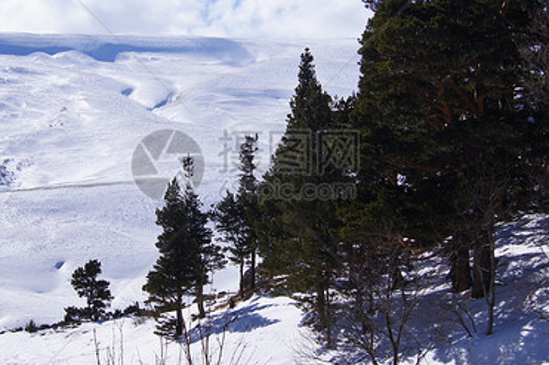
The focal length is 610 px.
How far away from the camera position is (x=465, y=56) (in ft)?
57.1

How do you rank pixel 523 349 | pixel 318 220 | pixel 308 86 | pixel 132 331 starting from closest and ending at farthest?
pixel 523 349 → pixel 318 220 → pixel 308 86 → pixel 132 331

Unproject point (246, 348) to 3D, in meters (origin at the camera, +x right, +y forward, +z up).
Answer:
(-1.25, 26.46, -7.09)

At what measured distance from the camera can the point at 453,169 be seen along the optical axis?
1914cm

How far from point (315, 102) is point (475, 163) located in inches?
308

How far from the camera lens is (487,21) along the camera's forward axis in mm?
18153

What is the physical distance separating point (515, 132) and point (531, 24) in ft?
9.93

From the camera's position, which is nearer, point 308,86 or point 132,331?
point 308,86

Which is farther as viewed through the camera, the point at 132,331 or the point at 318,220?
the point at 132,331

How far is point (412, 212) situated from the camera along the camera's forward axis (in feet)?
62.6

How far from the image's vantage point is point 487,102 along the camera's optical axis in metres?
19.3

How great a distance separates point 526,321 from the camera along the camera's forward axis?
57.3ft

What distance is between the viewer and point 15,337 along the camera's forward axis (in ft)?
143

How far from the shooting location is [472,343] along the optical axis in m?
17.9

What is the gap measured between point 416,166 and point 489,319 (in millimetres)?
4956

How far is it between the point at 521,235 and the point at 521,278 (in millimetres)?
5493

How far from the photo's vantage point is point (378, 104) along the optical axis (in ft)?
62.7

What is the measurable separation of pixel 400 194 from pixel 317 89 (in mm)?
8436

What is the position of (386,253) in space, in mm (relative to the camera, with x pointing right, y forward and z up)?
(3366, 18734, -2128)

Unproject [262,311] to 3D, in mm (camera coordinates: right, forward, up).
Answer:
(-686, 33207, -6913)

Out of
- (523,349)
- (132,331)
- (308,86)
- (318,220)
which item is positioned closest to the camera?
(523,349)

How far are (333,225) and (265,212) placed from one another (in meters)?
8.23
